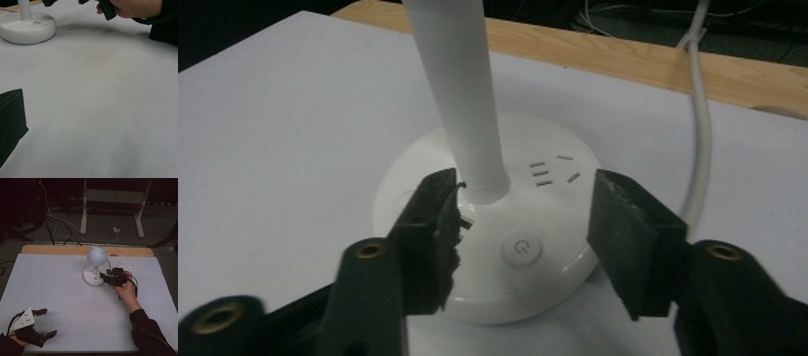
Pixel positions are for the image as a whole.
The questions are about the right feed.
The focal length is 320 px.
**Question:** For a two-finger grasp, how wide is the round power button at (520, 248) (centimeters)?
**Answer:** 1.7 centimeters

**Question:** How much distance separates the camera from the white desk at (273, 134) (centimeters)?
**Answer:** 26.3 centimeters

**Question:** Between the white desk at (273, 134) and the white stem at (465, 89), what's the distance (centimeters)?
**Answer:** 23.0 centimeters

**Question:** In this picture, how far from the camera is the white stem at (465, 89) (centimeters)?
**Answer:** 10.9 centimeters

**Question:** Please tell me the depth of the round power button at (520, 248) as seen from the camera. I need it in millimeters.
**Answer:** 134 millimeters

